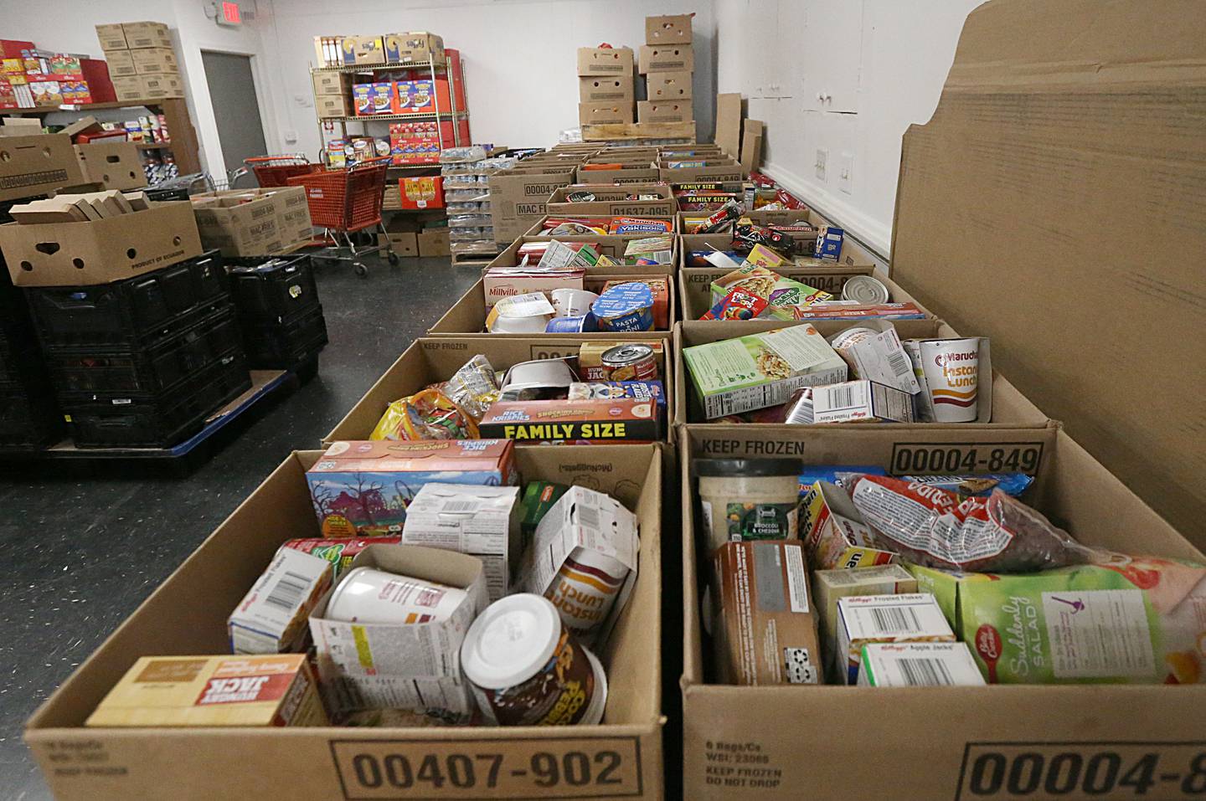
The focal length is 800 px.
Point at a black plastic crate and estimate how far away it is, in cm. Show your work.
Location: (129, 306)
Opposite edges: (35, 323), (228, 287)
Apparent size = sqrt((228 - 35)^2 + (323 - 287)^2) = 196 px
Physical size: about 43.3 cm
Depth = focal length * physical size / apparent size = 800 * 43.3 / 196 = 176.7 cm
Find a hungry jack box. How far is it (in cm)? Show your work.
Location: (215, 693)
Opposite edges: (96, 707), (316, 690)
Apparent size = sqrt((316 - 96)^2 + (707 - 690)^2) = 221 px
Physical size: about 14.7 cm
Depth = focal length * physical size / apparent size = 800 * 14.7 / 221 = 53.2 cm
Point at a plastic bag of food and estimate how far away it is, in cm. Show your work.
Location: (960, 526)
Opposite edges: (842, 483), (1090, 560)
Apparent size = sqrt((1090 - 842)^2 + (560 - 483)^2) = 260 px
Physical size: about 21.6 cm
Depth = focal length * physical size / apparent size = 800 * 21.6 / 260 = 66.5 cm
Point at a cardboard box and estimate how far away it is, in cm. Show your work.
Location: (348, 745)
Opposite edges: (30, 721), (657, 624)
Apparent size = sqrt((657 - 30)^2 + (721 - 624)^2) = 634 px
Physical size: about 40.9 cm
Depth = focal length * physical size / apparent size = 800 * 40.9 / 634 = 51.6 cm
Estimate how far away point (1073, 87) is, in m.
0.817
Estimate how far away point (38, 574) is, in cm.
154.1
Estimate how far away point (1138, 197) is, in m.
0.718
